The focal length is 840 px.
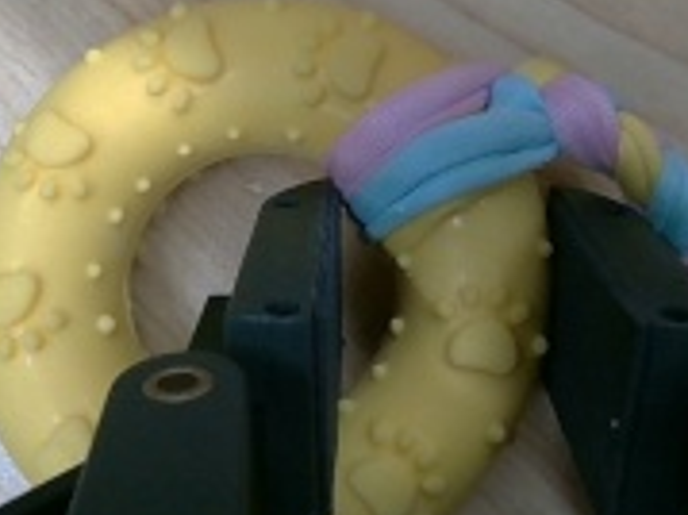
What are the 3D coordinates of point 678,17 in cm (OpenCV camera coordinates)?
(4.7, -3.3, 11.3)

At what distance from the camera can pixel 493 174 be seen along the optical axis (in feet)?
0.270

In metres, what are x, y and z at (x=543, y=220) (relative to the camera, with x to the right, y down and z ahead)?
(0.022, -0.004, 0.089)

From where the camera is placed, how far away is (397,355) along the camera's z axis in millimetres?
86

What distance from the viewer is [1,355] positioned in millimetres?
85

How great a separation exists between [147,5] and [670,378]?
8.5 centimetres

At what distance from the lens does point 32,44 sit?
11.7 centimetres

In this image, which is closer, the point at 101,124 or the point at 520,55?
the point at 101,124

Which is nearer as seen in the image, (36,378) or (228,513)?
(228,513)

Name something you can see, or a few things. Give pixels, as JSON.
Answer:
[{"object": "yellow ring toy", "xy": [63, 236]}]

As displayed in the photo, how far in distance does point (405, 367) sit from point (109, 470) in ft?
0.111

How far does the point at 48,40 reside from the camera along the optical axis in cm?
11.7

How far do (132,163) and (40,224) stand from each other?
0.045ft

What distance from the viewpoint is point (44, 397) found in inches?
3.32

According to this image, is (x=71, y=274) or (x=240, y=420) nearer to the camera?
(x=240, y=420)

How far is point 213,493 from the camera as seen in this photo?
0.193 feet

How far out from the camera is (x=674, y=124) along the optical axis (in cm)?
11.2
